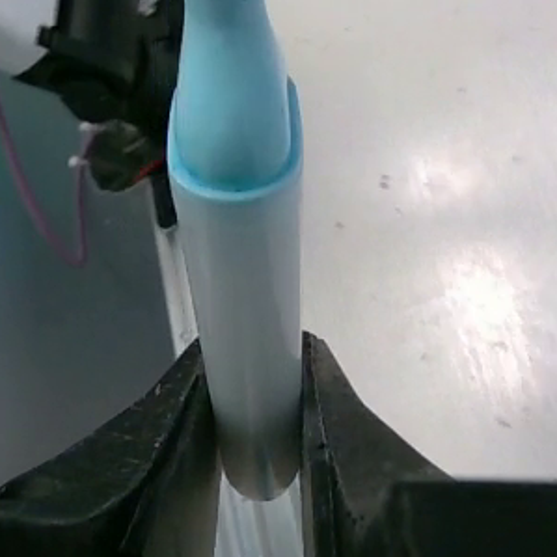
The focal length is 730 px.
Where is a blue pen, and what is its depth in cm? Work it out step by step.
Position in the image: (233, 144)
Endpoints: (172, 188), (298, 188)
Apparent size = 298 - 172 = 126 px
True size: about 1.4 cm
Depth = focal length * true size / apparent size = 730 * 1.4 / 126 = 8.1 cm
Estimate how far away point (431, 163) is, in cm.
45.3
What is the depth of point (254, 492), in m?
0.131
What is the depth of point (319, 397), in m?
0.105
